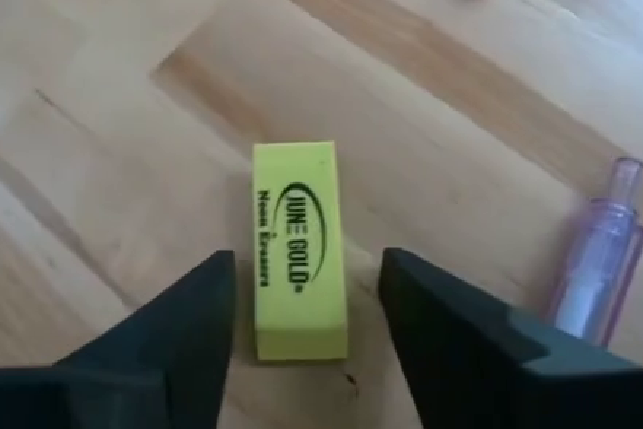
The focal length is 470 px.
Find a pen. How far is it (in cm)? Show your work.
Location: (604, 253)
Edges: (577, 238), (637, 259)
Span in the image = sqrt((637 - 577)**2 + (259 - 238)**2) = 64 px
True span ~ 1.5 cm
Depth = focal length * true span / span in the image = 470 * 1.5 / 64 = 11.0 cm
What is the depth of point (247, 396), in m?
0.100
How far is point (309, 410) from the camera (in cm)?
9.9
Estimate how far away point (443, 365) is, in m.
0.078
